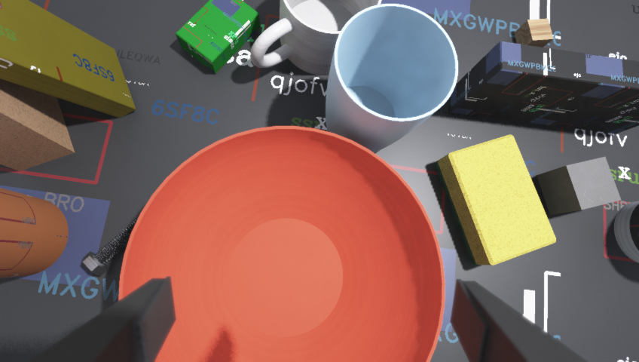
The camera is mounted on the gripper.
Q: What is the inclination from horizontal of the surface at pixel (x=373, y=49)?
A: 86 degrees.
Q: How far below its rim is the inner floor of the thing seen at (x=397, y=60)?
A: 9.5 centimeters.
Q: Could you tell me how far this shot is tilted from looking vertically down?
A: 13 degrees.
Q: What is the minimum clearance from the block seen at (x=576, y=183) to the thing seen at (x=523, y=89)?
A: 3.5 centimeters.
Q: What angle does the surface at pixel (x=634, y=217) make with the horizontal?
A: 89 degrees.
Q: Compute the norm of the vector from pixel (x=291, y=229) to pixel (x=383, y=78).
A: 13.8 centimeters.
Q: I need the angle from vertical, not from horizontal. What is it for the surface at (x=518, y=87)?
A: 0 degrees.
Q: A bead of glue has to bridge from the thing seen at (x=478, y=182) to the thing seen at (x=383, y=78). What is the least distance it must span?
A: 3.7 centimeters.
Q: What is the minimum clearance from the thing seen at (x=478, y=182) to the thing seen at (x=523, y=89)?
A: 2.4 centimeters.
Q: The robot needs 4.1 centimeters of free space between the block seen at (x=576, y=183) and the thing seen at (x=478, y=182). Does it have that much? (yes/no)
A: No.
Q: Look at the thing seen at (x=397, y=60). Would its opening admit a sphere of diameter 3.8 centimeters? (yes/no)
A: Yes.
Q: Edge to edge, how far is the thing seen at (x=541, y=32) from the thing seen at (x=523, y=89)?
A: 4.5 centimeters.
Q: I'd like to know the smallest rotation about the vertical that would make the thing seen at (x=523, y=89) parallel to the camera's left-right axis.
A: 5 degrees.
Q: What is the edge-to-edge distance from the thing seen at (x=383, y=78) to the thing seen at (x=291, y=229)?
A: 0.9 centimeters.
